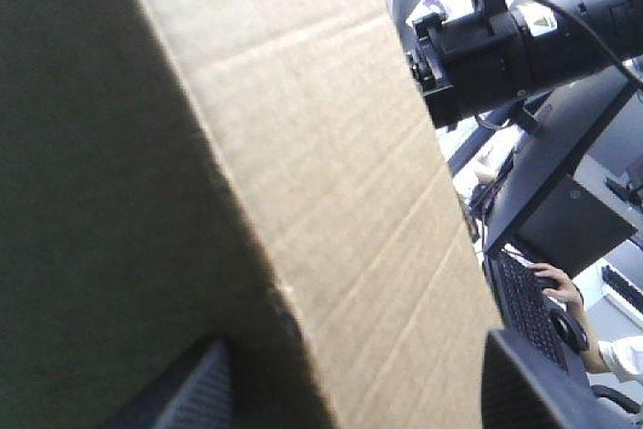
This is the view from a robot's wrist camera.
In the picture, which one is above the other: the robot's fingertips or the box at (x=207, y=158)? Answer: the box at (x=207, y=158)
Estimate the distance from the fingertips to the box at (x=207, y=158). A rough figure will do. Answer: 5cm
